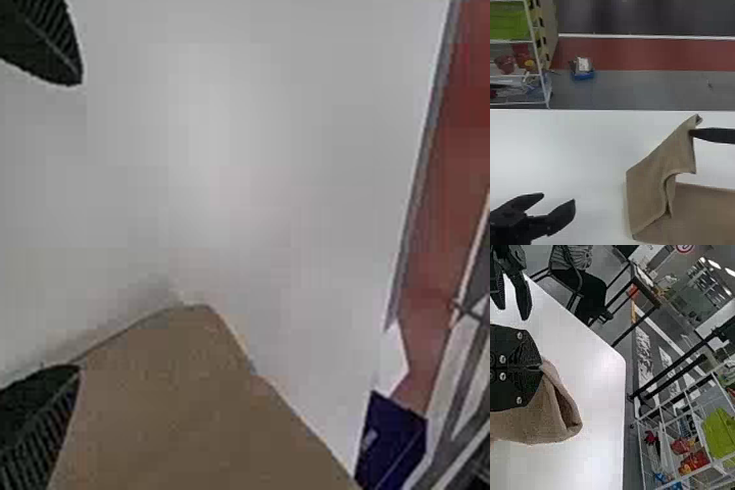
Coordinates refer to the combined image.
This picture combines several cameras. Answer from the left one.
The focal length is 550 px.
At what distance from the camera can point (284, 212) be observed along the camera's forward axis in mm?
457

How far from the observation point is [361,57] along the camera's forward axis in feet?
1.399

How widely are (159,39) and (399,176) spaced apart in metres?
0.327

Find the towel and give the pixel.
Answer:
(182,429)

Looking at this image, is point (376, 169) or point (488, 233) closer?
point (376, 169)

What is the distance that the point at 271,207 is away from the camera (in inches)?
17.36

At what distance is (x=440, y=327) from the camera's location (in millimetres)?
3755

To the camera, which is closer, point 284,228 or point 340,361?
point 284,228

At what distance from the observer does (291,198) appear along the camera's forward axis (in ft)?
1.490

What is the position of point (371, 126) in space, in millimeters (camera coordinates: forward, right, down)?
(480, 113, -106)

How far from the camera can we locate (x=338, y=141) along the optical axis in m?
0.458

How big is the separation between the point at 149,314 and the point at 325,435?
16.73 inches

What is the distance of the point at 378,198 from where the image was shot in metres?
0.546

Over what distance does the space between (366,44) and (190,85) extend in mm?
170

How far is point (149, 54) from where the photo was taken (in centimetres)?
30.4

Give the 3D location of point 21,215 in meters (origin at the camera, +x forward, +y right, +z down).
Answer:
(0.299, -0.115, -0.016)

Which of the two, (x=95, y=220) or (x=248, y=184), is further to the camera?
(x=248, y=184)

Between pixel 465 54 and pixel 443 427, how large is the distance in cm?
378.5
